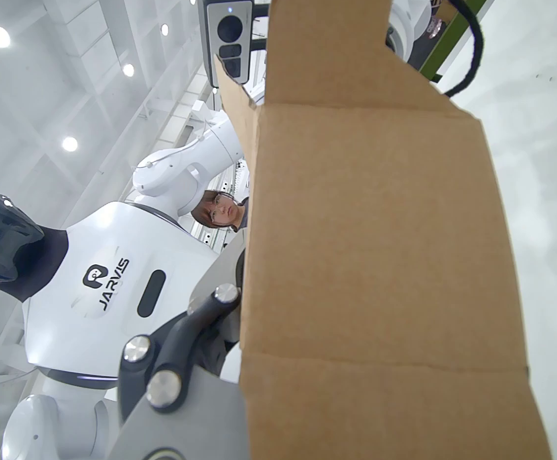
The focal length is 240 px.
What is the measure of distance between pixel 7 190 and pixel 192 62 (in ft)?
16.14

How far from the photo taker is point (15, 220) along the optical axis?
13.10 inches

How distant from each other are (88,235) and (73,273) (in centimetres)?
6.9

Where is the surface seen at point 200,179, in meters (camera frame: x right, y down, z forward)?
(-0.167, -0.109, 0.483)

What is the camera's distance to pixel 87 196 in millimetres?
3964

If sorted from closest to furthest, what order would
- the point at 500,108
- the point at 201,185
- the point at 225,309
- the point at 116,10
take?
the point at 225,309 < the point at 500,108 < the point at 201,185 < the point at 116,10

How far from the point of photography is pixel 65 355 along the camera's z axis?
0.28 metres

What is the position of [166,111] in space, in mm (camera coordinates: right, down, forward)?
(-2662, -2833, 5251)

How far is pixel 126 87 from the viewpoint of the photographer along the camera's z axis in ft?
13.91

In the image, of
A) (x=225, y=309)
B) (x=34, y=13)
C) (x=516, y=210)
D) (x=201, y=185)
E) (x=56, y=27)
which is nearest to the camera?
(x=225, y=309)

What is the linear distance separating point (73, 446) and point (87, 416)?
4.1 cm

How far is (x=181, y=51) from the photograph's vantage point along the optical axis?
17.421 ft

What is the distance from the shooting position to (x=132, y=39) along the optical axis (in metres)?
3.86

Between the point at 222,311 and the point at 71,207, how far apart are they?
5.37 metres

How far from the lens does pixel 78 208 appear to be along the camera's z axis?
386.8 centimetres

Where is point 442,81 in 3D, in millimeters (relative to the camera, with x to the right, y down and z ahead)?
(325, -295, 450)

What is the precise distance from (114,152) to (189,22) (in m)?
3.73

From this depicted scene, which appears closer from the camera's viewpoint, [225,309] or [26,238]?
[225,309]

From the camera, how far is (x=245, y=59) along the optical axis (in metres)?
0.17

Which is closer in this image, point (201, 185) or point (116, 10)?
point (201, 185)

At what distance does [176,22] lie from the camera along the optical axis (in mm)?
4797

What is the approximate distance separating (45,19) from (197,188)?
16.168ft

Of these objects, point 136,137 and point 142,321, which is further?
point 136,137
